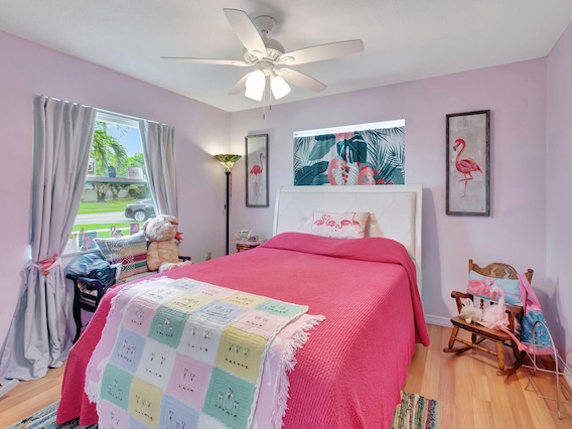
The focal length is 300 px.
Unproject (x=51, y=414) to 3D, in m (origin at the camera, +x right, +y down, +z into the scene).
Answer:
(-1.41, 1.20, 1.79)

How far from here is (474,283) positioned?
249 cm

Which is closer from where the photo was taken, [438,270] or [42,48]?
[42,48]

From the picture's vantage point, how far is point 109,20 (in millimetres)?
2016

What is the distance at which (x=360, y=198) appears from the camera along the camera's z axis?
10.4 feet

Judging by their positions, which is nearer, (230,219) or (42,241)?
(42,241)

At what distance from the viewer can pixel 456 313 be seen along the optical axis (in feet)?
9.55

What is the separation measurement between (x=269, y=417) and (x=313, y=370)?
0.76 feet

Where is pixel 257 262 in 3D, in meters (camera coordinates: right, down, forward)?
(-0.24, 0.40, 2.45)

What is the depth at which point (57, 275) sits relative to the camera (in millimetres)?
2430

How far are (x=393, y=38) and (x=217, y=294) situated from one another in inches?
86.9

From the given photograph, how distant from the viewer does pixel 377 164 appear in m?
3.25

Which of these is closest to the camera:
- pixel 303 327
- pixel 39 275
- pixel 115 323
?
pixel 303 327

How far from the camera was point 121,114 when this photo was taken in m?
2.91

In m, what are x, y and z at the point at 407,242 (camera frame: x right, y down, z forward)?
(1.17, 0.27, 2.83)

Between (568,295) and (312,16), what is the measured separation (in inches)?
104

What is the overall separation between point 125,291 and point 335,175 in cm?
250

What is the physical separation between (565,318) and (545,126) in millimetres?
1564

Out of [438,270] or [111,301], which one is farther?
[438,270]

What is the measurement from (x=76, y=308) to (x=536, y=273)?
398 centimetres

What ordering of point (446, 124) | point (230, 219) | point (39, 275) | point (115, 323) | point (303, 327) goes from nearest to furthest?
point (303, 327) → point (115, 323) → point (39, 275) → point (446, 124) → point (230, 219)

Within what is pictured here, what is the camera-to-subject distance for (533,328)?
2081 millimetres

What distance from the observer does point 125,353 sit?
4.88 feet
